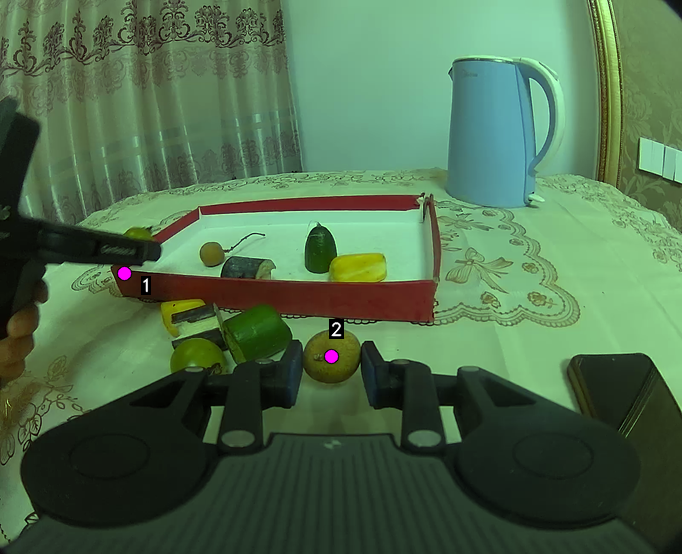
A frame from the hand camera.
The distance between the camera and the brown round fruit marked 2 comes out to 13.2cm.
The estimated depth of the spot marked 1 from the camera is 27.1cm.
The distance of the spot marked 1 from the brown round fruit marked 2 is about 25.2cm.
